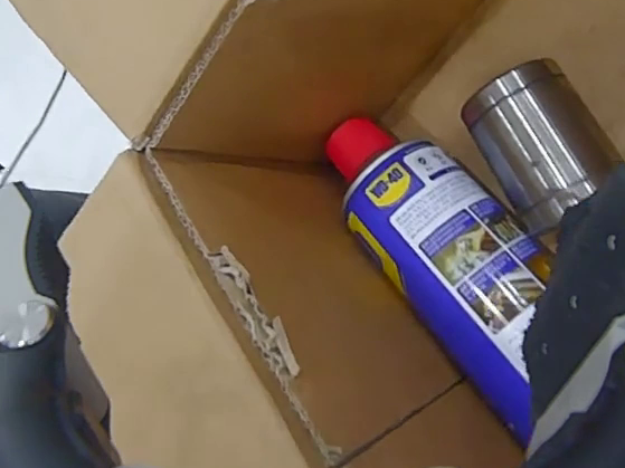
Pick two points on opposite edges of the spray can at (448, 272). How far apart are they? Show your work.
Real span ~ 6.2 cm
Endpoints: (410, 302), (515, 220)
Span in pixels = sqrt((515 - 410)**2 + (302 - 220)**2) = 133 px
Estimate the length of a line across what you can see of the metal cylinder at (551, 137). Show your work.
Real span ~ 4.9 cm
Endpoints: (495, 175), (589, 112)
Span in pixels = sqrt((589 - 495)**2 + (175 - 112)**2) = 113 px
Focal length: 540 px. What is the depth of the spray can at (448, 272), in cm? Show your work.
Distance from the camera = focal length * real span / span in pixels = 540 * 6.2 / 133 = 25.2 cm
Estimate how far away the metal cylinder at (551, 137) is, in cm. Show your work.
Distance from the camera = focal length * real span / span in pixels = 540 * 4.9 / 113 = 23.4 cm
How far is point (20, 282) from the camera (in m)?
0.09
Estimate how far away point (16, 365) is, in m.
0.07
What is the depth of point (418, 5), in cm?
26.6
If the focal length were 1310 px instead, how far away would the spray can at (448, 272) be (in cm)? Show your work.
Distance from the camera = focal length * real span / span in pixels = 1310 * 6.2 / 133 = 61.1 cm
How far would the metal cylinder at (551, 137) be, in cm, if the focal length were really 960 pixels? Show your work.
Distance from the camera = focal length * real span / span in pixels = 960 * 4.9 / 113 = 41.6 cm
